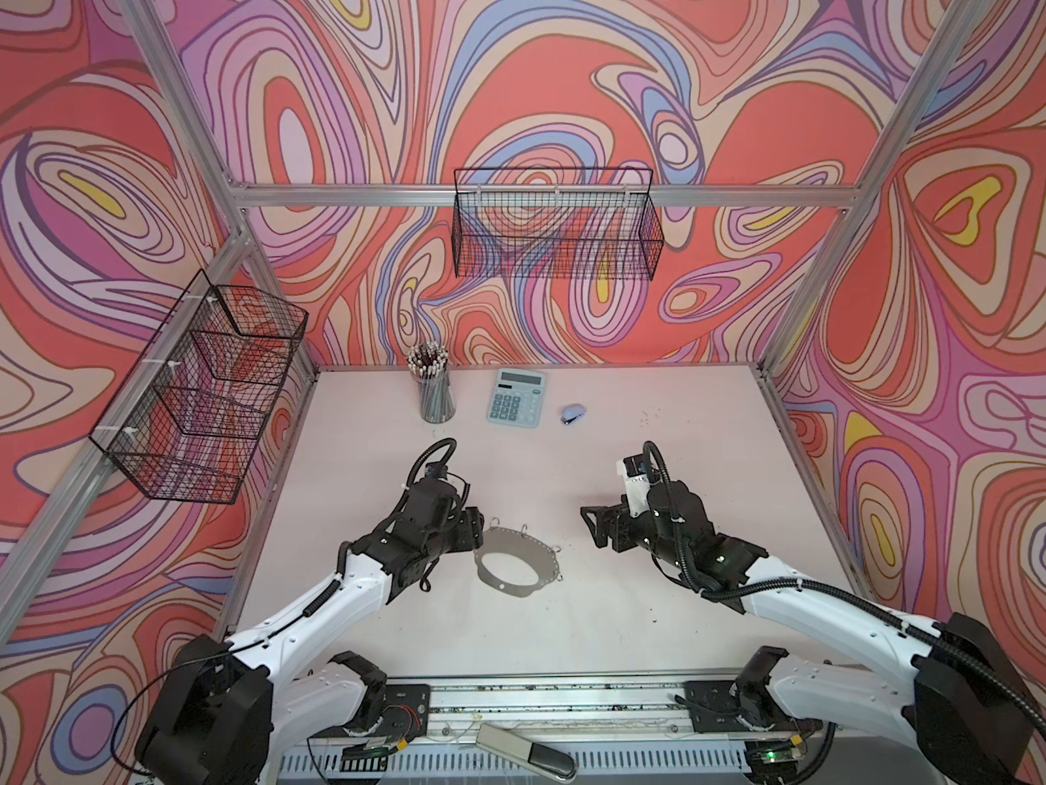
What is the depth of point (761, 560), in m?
0.589
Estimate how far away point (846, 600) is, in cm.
50.4
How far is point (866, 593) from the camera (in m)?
0.926
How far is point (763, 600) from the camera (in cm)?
55.6
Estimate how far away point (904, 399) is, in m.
0.835
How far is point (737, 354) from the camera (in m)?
1.284
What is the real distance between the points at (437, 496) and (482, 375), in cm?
65.8
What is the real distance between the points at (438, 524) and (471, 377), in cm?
65.5
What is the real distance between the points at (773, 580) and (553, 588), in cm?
42.3
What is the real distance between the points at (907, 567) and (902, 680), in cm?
51.2
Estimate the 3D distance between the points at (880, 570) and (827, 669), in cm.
43.9
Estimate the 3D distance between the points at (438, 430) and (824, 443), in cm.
86.6
